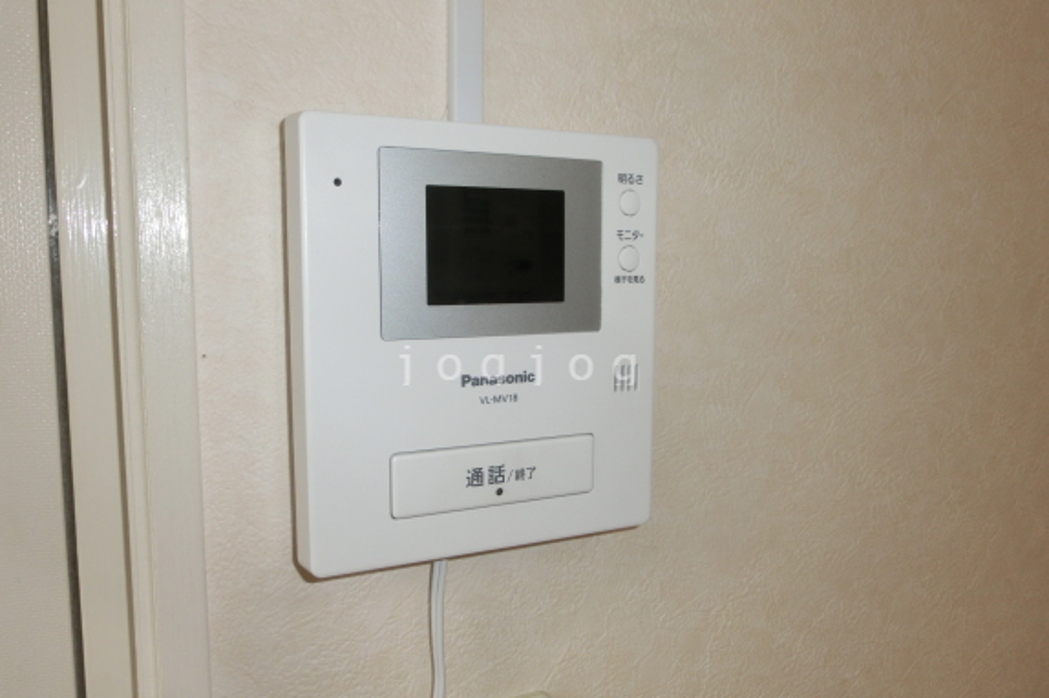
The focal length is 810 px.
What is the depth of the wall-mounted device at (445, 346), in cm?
29.4
